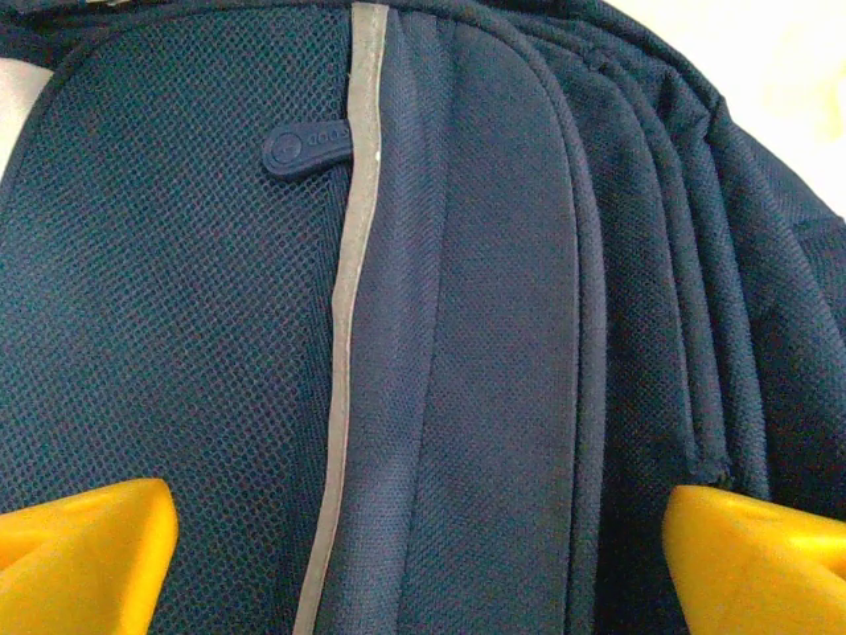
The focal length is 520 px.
Input: Describe the move, relative to the hand, that would put the fingertips at the bag at pixel (427,283).
A) right 0.2 centimeters, down 3.0 centimeters, forward 3.5 centimeters
B) right 0.2 centimeters, up 3.0 centimeters, forward 3.5 centimeters
Output: B) right 0.2 centimeters, up 3.0 centimeters, forward 3.5 centimeters
